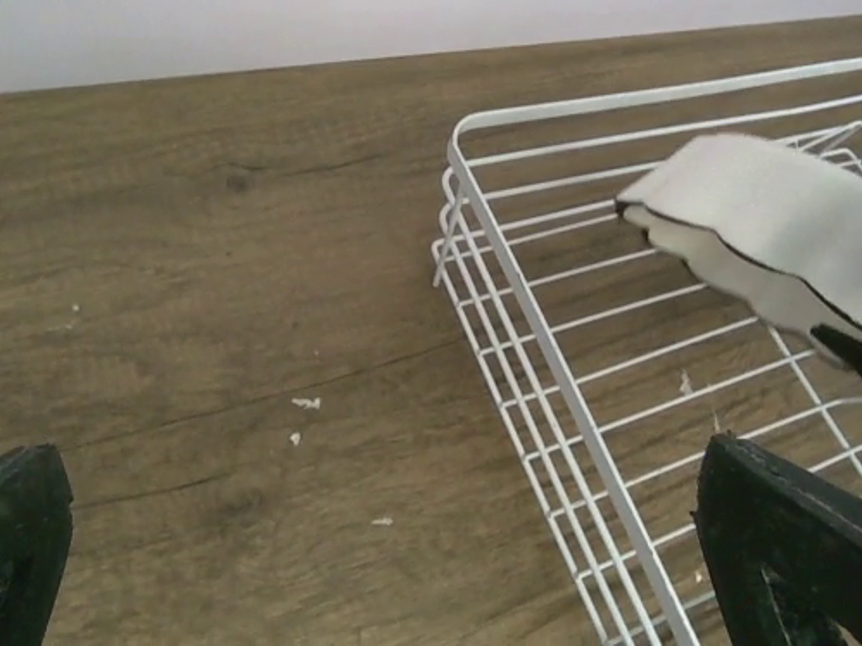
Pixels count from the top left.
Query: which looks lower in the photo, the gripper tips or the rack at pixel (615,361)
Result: the gripper tips
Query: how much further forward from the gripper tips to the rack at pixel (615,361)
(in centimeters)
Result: approx. 27.1 centimeters
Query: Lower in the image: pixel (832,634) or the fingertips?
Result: pixel (832,634)
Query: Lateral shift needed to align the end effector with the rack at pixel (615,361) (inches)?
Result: 5.7 inches to the right
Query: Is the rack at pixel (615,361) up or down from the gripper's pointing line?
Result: down
